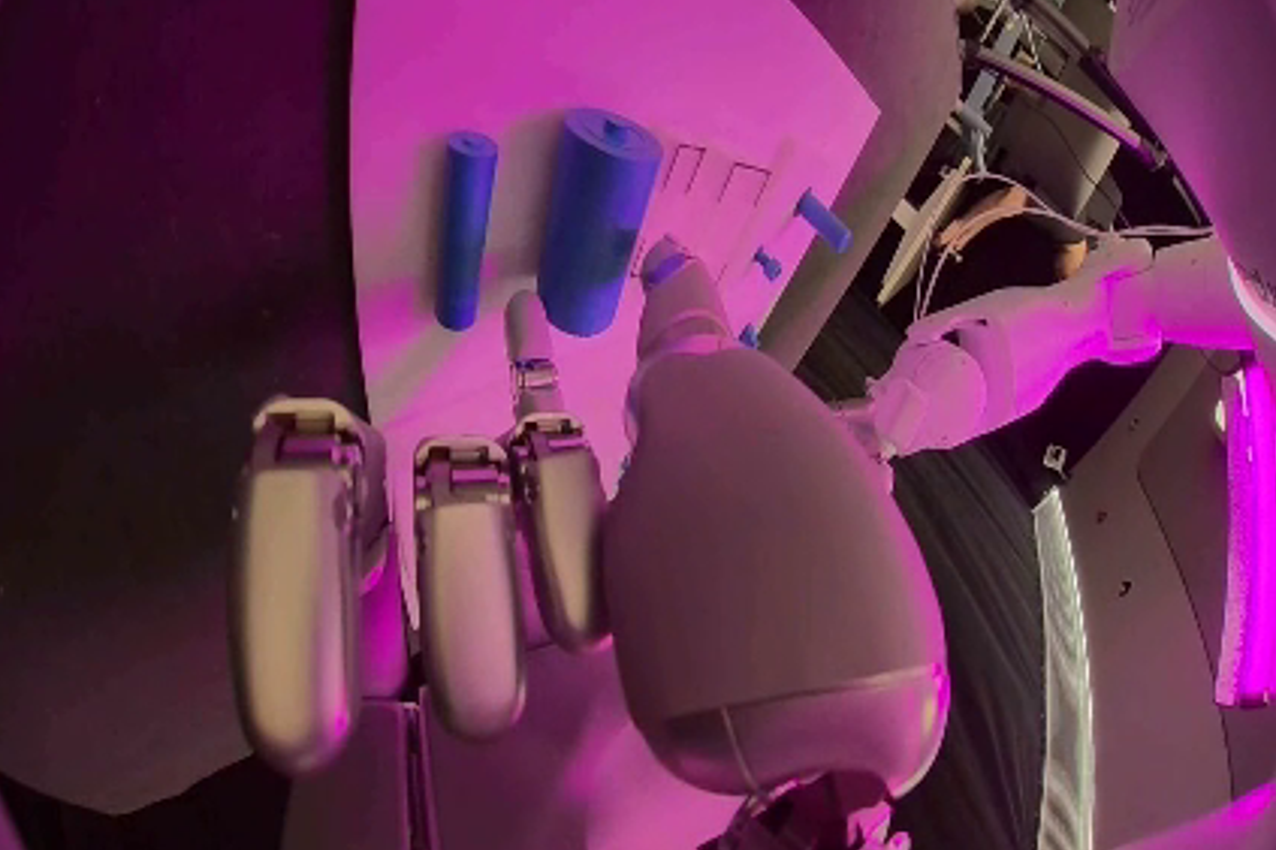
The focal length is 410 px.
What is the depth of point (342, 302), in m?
0.109
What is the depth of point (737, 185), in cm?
18.0
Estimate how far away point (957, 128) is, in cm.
104.9
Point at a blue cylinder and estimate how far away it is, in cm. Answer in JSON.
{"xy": [607, 164], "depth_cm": 10.8}
